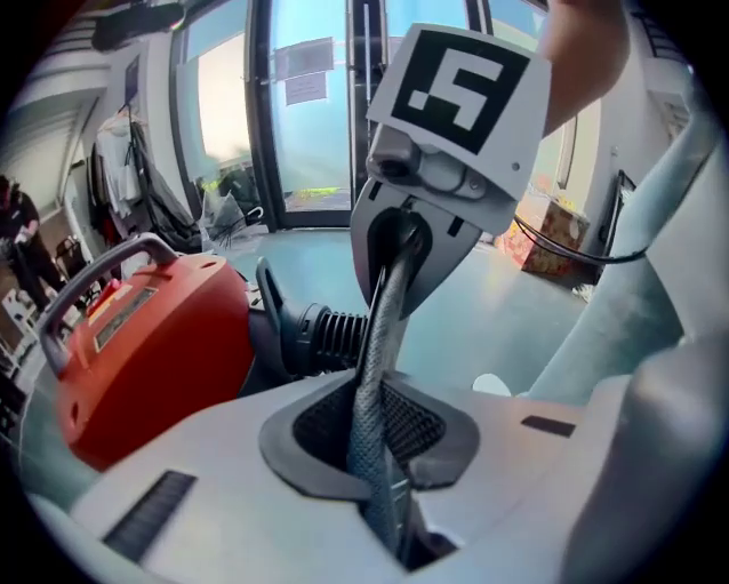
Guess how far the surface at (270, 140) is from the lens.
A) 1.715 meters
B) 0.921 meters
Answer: B
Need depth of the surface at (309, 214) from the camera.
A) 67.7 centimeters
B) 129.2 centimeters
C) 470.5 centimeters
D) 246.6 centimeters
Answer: B
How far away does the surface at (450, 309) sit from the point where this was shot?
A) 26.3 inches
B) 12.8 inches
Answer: A
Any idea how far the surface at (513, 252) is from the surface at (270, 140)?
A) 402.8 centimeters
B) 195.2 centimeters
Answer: B
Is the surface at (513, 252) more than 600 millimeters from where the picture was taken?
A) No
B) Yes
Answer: B
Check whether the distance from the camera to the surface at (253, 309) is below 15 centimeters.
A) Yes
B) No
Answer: A
